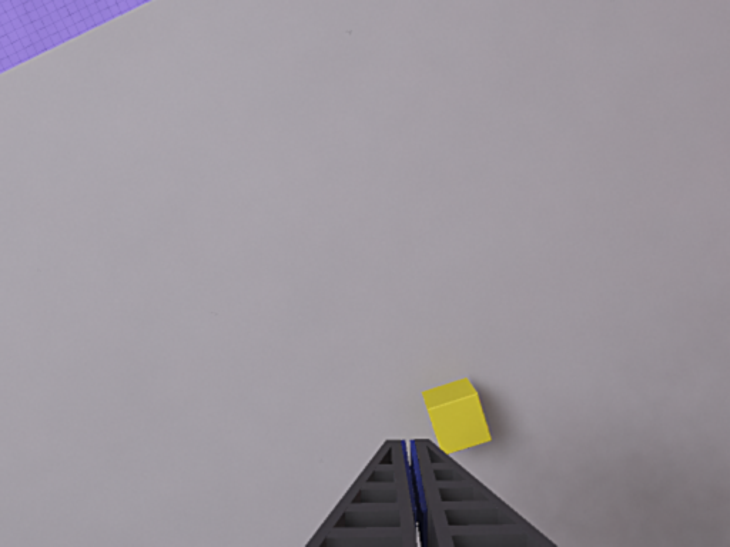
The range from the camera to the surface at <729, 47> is two hundred twenty-two millimetres.
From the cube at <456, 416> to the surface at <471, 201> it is ninety-four millimetres.
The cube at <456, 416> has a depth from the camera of two hundred sixteen millimetres.
